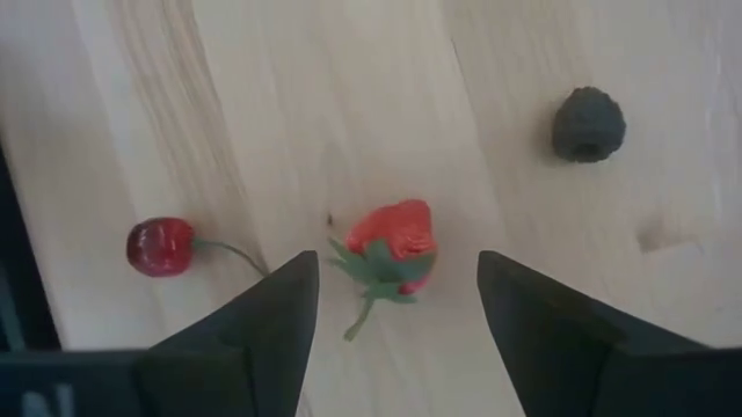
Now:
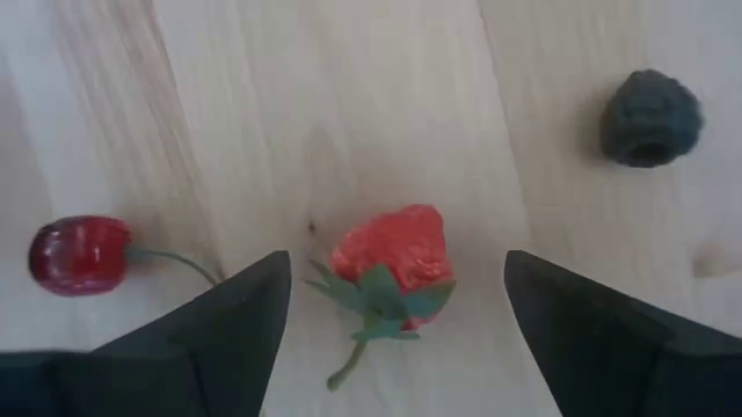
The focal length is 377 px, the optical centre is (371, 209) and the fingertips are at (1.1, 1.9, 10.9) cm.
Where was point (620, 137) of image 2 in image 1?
[564, 141]
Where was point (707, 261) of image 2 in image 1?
[651, 236]
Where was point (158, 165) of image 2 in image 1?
[212, 177]
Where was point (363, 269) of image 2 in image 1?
[369, 242]
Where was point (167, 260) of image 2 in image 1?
[220, 248]
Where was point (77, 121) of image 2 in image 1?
[152, 147]
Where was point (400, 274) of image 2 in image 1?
[395, 249]
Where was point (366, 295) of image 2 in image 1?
[371, 266]
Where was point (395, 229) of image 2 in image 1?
[393, 218]
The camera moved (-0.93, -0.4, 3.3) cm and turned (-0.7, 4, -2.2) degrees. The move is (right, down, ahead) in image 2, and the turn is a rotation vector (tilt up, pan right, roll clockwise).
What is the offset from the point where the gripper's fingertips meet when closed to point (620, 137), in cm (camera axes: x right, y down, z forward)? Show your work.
Same point in image 1: (564, 141)
Lens distortion: small
Corrected for the turn = (564, 141) rotated by (0.7, -4, 2.2) degrees = (535, 145)
Disparity in x = 535 − 620 = -85 px
Pixels from centre = 535 − 371 = 164 px
Depth = (focal length × move right − pixels from centre × move ahead) ÷ disparity = (377 × (-0.93) − 164 × 3.3) ÷ (-85) = (-350.61 − 541.2) ÷ (-85) = -891.81 ÷ (-85) = 10.5 cm
Right of the camera = (x − centre x) × depth ÷ focal length = (620 − 371) × 10.5 ÷ 377 = 6.9 cm
Down from the camera = (y − centre y) × depth ÷ focal length = (137 − 209) × 10.5 ÷ 377 = -2.0 cm
From the fingertips = (right, down, depth) − fingertips = (6.9, -2.0, 10.5) − (1.1, 1.9, 10.9) = (5.8, -3.9, -0.4) cm
Would closing now pinch that exact spot? no
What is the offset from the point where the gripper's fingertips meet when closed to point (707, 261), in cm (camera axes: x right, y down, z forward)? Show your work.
Same point in image 1: (651, 236)
Lens distortion: small
Corrected for the turn = (651, 236) rotated by (0.7, -4, 2.2) degrees = (611, 240)
Disparity in x = 611 − 707 = -96 px
Pixels from centre = 611 − 371 = 240 px
Depth = (focal length × move right − pixels from centre × move ahead) ÷ disparity = (377 × (-0.93) − 240 × 3.3) ÷ (-96) = (-350.61 − 792) ÷ (-96) = -1142.61 ÷ (-96) = 11.9 cm
Right of the camera ≈ 10.8 cm
Down from the camera ≈ 1.7 cm
From the fingertips = (right, down, depth) − fingertips = (10.8, 1.7, 11.9) − (1.1, 1.9, 10.9) = (9.7, -0.2, 1.0) cm
Would closing now pinch that exact spot? no
